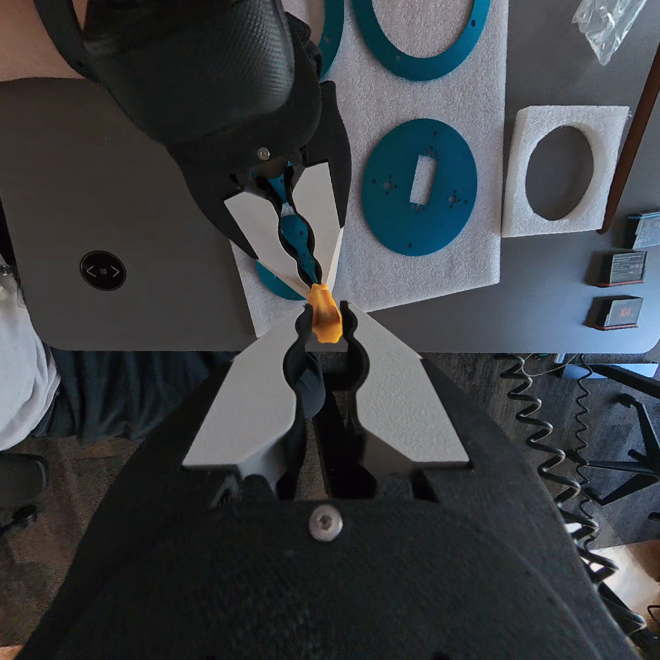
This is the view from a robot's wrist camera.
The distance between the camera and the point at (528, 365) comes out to 127.1 cm.
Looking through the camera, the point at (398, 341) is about 10.5 cm away.
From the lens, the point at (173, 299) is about 26.5 cm away.
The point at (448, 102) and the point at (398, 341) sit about 27.2 cm from each other.
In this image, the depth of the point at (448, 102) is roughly 25.3 cm.
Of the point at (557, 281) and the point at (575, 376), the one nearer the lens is the point at (557, 281).
